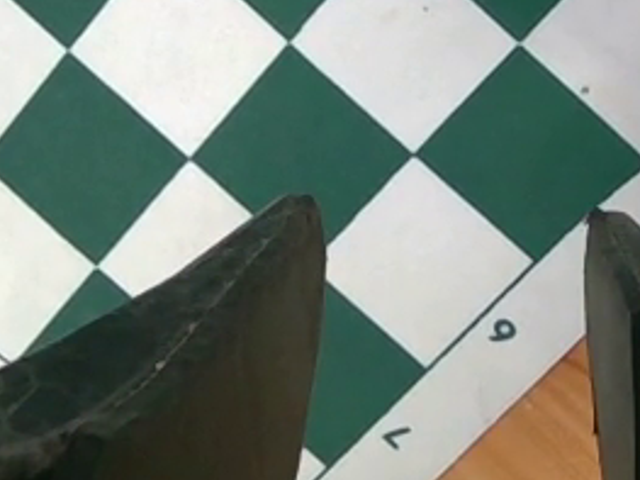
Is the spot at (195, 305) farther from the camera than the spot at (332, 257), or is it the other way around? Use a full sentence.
Of the two, the spot at (195, 305) and the spot at (332, 257), the farther is the spot at (332, 257).

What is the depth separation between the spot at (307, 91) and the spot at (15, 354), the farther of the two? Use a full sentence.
Relative to the camera, the spot at (15, 354) is deeper than the spot at (307, 91) by 4 cm.

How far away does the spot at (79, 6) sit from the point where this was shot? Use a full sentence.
The distance between the lens and the spot at (79, 6) is 24 cm.

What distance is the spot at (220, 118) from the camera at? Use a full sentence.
Judging by eye, the spot at (220, 118) is 24 cm from the camera.

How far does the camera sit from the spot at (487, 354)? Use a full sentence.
Measured from the camera, the spot at (487, 354) is 24 cm away.

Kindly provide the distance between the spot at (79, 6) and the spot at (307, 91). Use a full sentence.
The segment joining the spot at (79, 6) and the spot at (307, 91) has a length of 6 cm.

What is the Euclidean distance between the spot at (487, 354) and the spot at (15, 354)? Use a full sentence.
The vector from the spot at (487, 354) to the spot at (15, 354) has a length of 12 cm.

